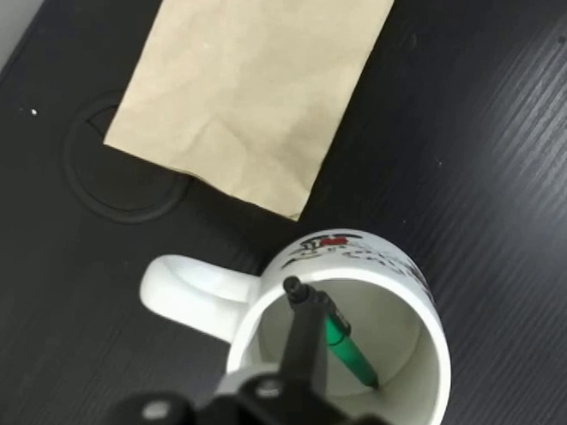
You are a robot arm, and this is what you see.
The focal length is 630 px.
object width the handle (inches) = 2
